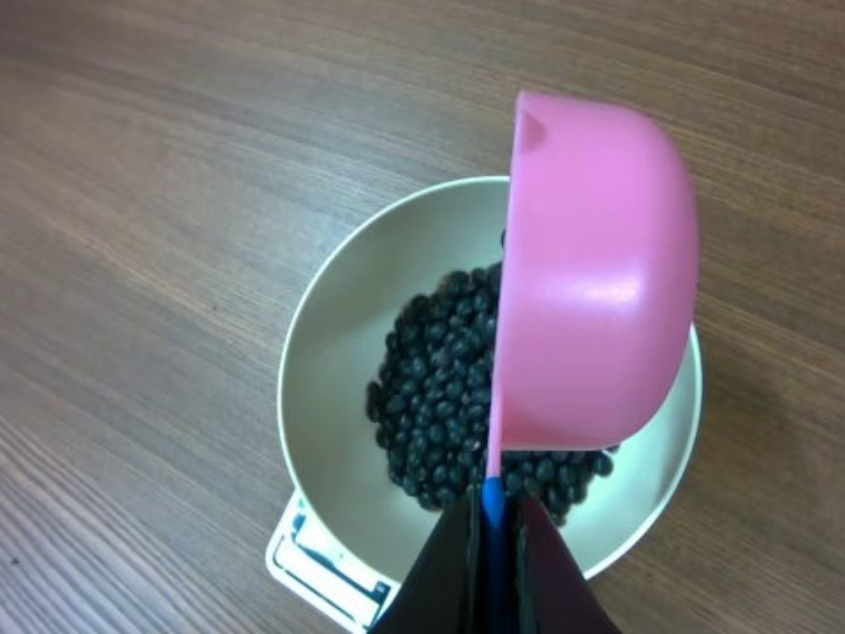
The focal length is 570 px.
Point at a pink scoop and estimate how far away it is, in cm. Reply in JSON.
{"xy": [602, 226], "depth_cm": 9.0}
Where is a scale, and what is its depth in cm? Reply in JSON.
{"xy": [310, 562], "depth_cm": 29.9}
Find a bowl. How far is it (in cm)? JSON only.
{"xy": [430, 236], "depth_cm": 26.4}
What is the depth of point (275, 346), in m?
0.36
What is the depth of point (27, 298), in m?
0.41
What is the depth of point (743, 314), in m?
0.31
